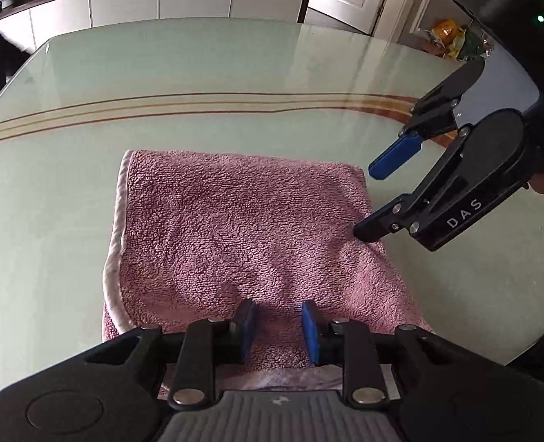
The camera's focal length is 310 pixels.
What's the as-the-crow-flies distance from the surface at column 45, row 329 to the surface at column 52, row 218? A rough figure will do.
I'd say 10 centimetres.
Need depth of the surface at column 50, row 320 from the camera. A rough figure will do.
Somewhere near 18 centimetres.
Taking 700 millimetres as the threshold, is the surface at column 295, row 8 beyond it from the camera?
Yep
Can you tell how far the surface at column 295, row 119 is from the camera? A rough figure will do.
I'd estimate 37 centimetres.
